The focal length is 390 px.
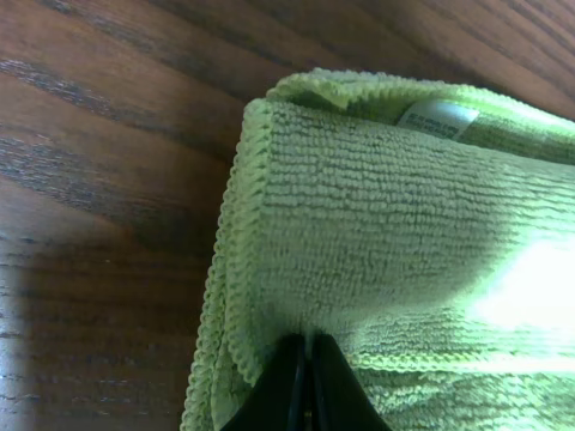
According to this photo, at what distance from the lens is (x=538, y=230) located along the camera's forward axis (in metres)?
0.099

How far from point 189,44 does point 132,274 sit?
5.0cm

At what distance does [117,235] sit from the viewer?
8.1cm

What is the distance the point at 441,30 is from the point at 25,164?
0.106 metres

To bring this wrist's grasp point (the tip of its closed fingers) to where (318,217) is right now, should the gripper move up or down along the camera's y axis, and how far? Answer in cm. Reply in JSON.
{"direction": "up", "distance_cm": 3.4}

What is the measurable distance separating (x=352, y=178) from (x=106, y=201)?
0.166ft

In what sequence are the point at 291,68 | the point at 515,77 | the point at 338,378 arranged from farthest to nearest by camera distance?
the point at 515,77 > the point at 291,68 > the point at 338,378

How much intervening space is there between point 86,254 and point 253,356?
0.040 m

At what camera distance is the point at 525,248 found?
0.099 meters

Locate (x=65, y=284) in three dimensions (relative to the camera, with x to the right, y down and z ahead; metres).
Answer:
(-0.044, 0.014, 0.079)

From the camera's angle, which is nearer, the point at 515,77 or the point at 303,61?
the point at 303,61

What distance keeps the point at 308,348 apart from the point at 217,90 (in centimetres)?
6.0

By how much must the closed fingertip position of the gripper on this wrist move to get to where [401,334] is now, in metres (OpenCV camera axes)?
(0.027, -0.002, 0.007)

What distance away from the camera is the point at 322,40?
9.3 centimetres

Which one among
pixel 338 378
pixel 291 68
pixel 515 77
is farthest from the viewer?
pixel 515 77

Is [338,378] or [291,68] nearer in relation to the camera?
[338,378]

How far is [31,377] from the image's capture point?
0.257ft

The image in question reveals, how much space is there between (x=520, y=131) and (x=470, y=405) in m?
0.085

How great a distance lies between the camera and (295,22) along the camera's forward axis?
3.55 inches

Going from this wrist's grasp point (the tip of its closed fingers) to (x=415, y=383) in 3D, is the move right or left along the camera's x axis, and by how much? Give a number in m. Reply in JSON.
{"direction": "right", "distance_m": 0.033}

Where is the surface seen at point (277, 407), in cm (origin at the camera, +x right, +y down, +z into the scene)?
(-0.2, 3.0, 6.0)

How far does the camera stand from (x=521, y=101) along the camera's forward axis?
4.76 inches

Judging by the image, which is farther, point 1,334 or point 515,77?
point 515,77

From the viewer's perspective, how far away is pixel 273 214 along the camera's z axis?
0.079 meters

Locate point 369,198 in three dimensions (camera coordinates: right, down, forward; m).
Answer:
(0.018, -0.004, 0.083)

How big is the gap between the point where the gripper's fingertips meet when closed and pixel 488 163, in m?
0.068

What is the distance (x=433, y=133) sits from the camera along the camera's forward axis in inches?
4.05
